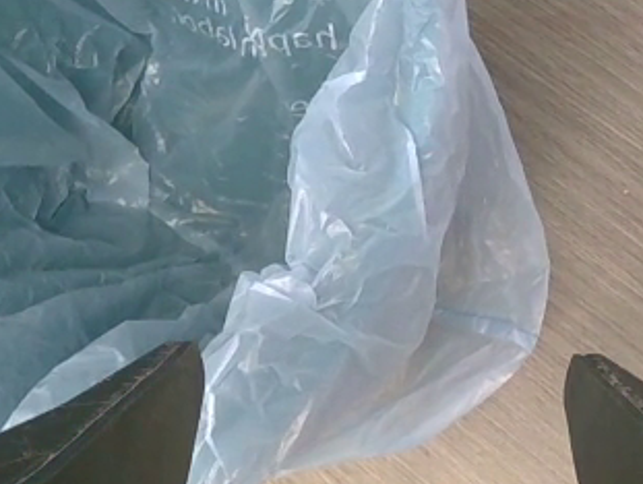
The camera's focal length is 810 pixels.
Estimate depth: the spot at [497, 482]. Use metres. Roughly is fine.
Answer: roughly 0.44 metres
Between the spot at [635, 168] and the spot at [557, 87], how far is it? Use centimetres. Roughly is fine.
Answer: roughly 6 centimetres
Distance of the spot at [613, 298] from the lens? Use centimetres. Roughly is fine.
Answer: roughly 44 centimetres
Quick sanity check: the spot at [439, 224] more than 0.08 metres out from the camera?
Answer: yep
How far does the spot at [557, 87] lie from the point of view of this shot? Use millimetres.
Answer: roughly 458 millimetres
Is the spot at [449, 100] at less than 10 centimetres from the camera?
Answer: nope
